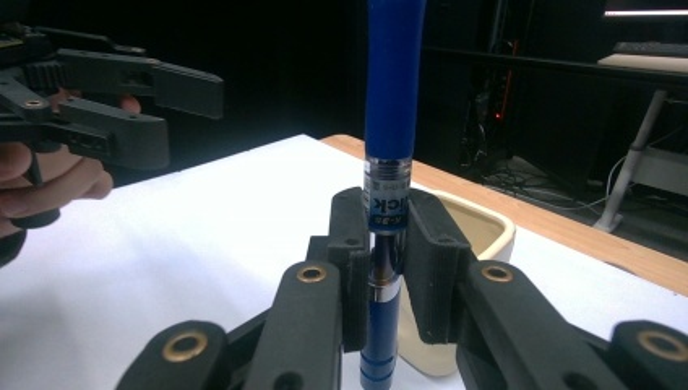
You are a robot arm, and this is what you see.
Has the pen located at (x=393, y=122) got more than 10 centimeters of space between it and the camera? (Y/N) N
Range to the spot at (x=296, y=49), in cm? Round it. about 141 centimeters
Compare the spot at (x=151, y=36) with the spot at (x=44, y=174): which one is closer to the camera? the spot at (x=44, y=174)
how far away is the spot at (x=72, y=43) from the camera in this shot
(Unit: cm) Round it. about 20 centimeters
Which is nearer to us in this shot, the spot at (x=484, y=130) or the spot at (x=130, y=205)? the spot at (x=130, y=205)
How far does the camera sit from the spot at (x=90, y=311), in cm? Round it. about 31 centimeters
